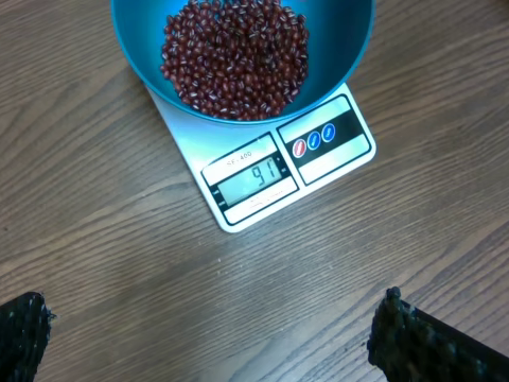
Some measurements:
Query: How far off is the bowl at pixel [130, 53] from whoever took this picture?
Result: 8.6 inches
Query: where's the beans from the tool tip, lateral vertical and depth
Result: 0.6 inches right / 2.0 inches up / 8.4 inches forward
Query: left/right distance from the fingertips to the bowl
Result: 2.1 inches left
Query: In the eye-in-hand camera, how far vertically is the bowl from the gripper's approach line?
Result: 2.2 inches up
